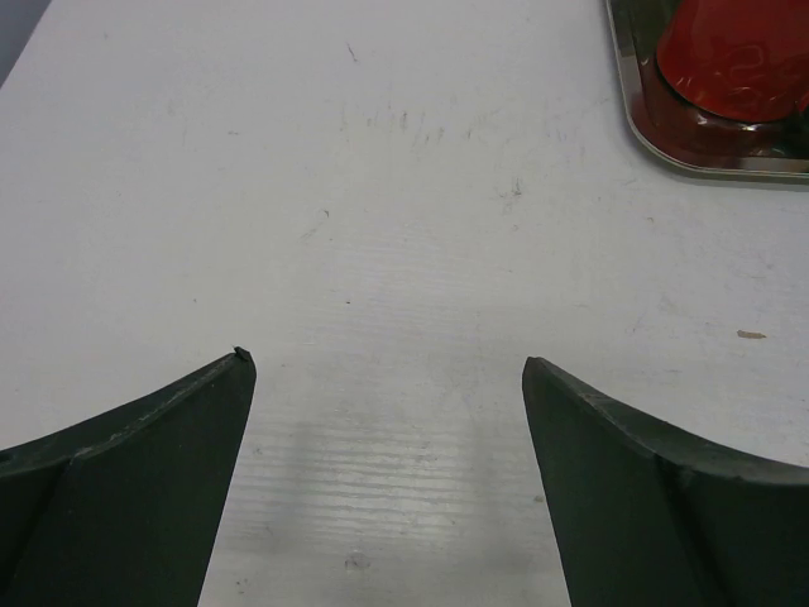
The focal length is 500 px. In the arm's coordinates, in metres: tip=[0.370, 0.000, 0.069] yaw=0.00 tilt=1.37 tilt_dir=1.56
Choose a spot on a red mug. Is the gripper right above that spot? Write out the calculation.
Red mug: pixel (735, 56)
Where the gripper would land: (386, 418)
Gap right in the picture ≈ 0.172 m
Gap up in the picture ≈ 0.177 m
Picture right, in the arm's axes = (cos(yaw), sin(yaw)) = (cos(0.00), sin(0.00)) = (1.000, 0.000)
Picture up, in the arm's axes = (-sin(yaw), cos(yaw)) = (0.000, 1.000)
Move = gap right × picture right + gap up × picture up = 0.172 × (1.000, 0.000) + 0.177 × (0.000, 1.000) = (0.172, 0.177) m
Target = tip + move = (0.370, 0.000) + (0.172, 0.177) = (0.542, 0.177) m
Distance to move = √(0.172² + 0.177²) = 0.247 m
Lined up (within 0.02 m)? 0.247 ≥ 0.02, so no
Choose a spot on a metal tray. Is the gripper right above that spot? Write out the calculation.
Metal tray: pixel (709, 144)
Where the gripper would land: (386, 418)
Gap right in the picture ≈ 0.167 m
Gap up in the picture ≈ 0.146 m
Picture right, in the arm's axes = (cos(yaw), sin(yaw)) = (cos(0.00), sin(0.00)) = (1.000, 0.000)
Picture up, in the arm's axes = (-sin(yaw), cos(yaw)) = (0.000, 1.000)
Move = gap right × picture right + gap up × picture up = 0.167 × (1.000, 0.000) + 0.146 × (0.000, 1.000) = (0.167, 0.146) m
Target = tip + move = (0.370, 0.000) + (0.167, 0.146) = (0.537, 0.146) m
Distance to move = √(0.167² + 0.146²) = 0.222 m
Lined up (within 0.02 m)? 0.222 ≥ 0.02, so no
